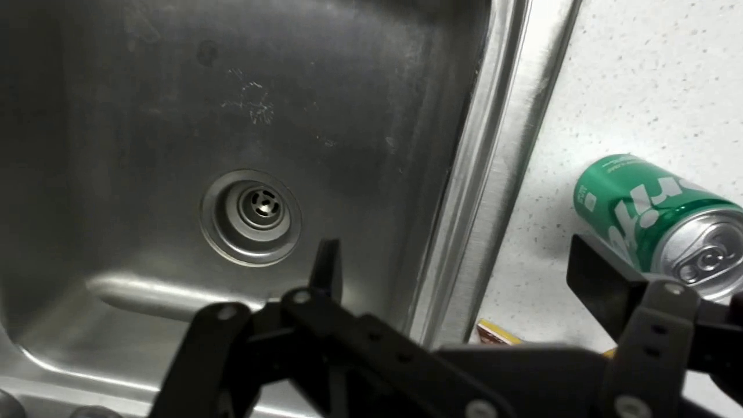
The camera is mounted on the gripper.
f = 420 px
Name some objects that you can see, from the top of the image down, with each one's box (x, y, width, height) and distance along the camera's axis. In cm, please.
- stainless steel sink: [0, 0, 578, 417]; 45.1 cm
- green soda can: [574, 154, 169, 147]; 21.3 cm

